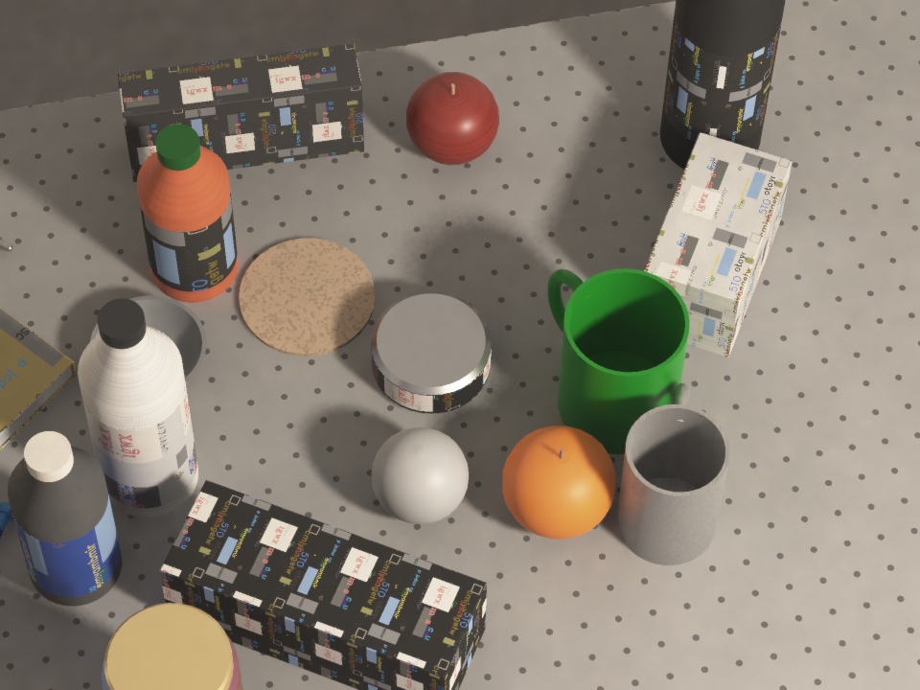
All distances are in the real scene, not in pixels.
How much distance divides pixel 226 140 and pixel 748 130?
15.08 inches

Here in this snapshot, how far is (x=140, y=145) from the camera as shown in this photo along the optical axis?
204.1 centimetres

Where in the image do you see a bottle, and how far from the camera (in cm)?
(138, 413), 181.2 cm

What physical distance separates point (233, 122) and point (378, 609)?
412 mm

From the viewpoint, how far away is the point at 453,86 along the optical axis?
6.685 feet

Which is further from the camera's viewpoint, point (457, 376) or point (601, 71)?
point (601, 71)

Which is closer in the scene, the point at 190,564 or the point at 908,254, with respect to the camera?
the point at 190,564

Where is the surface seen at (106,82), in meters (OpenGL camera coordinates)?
(-0.342, 0.254, -2.707)

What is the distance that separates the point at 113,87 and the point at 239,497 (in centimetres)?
94.0

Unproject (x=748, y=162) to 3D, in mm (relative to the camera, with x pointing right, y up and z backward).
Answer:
(206, 130, -1999)

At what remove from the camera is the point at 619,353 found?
2.00 meters

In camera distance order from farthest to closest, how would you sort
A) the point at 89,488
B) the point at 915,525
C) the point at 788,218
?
the point at 788,218 → the point at 915,525 → the point at 89,488

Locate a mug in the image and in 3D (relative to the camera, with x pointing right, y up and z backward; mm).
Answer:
[620,340], at (114, 3, -1993)

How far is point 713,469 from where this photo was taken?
1.90m

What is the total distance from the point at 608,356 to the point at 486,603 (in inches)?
8.37

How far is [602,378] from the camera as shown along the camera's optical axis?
1.88 meters

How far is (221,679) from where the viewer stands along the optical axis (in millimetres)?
1734

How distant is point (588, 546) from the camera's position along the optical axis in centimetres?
193.0

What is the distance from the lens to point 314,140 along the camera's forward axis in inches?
81.59
